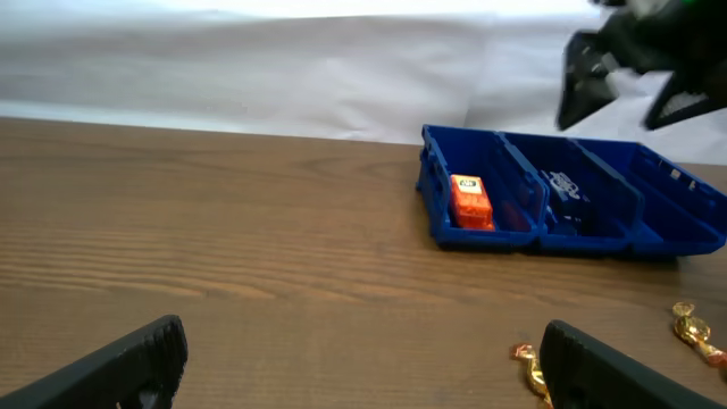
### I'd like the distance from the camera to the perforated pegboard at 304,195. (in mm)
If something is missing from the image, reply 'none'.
none

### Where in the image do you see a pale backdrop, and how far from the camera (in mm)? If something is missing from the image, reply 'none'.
228,68, 562 millimeters

